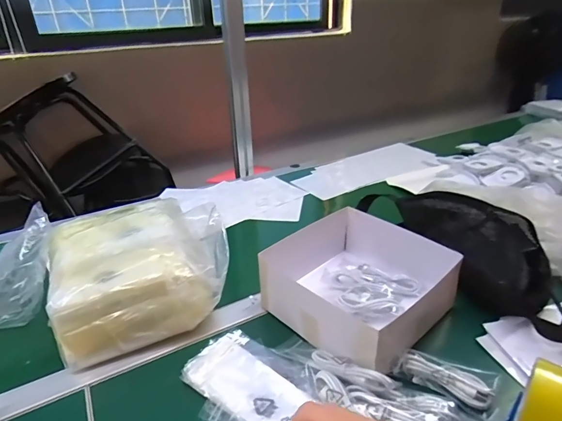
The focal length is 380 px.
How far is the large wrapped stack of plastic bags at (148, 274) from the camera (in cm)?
57.2
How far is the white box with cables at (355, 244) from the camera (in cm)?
54.3
